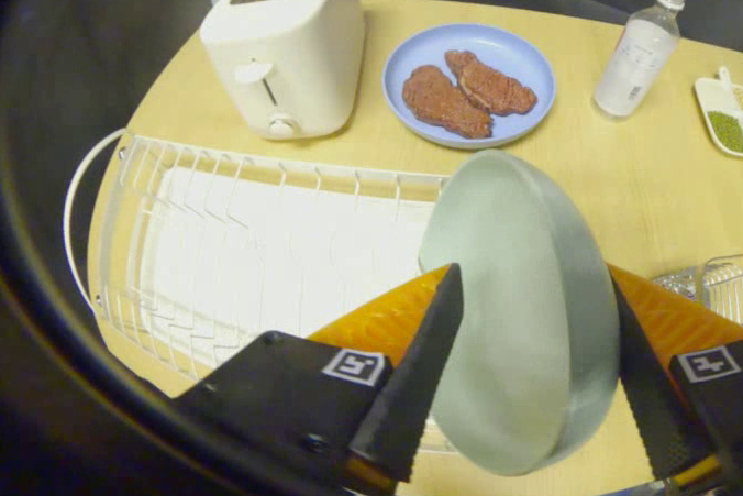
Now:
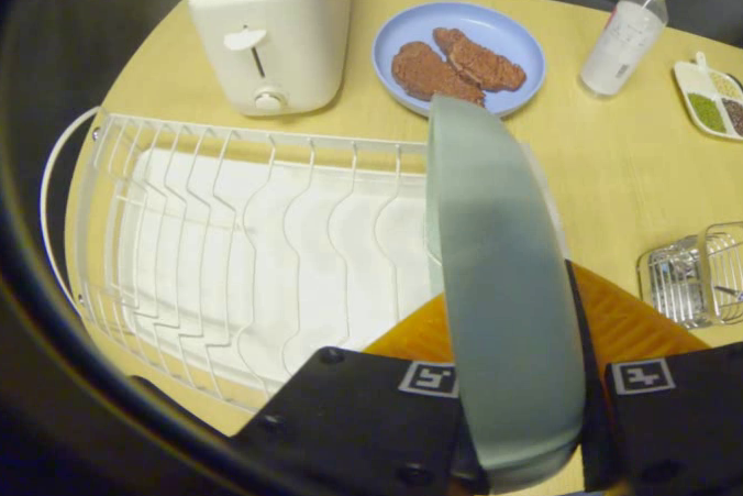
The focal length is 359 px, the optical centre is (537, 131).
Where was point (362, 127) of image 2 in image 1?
[372, 150]
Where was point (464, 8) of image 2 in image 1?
[476, 29]
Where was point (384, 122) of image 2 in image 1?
[394, 146]
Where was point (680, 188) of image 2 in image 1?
[694, 212]
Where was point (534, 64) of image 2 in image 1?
[545, 86]
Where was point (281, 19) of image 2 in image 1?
[287, 51]
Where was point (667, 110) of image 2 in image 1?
[685, 130]
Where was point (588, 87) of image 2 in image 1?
[601, 108]
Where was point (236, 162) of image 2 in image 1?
[251, 183]
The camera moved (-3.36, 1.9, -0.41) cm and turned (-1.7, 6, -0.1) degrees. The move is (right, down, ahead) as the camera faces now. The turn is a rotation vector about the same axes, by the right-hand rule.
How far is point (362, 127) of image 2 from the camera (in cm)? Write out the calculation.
In image 1: (372, 150)
Lens distortion: too large to triangulate
Depth by eye ≈ 34.3 cm
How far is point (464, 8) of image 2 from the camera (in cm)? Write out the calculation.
In image 1: (476, 29)
Lens distortion: too large to triangulate
Depth by eye ≈ 48.3 cm
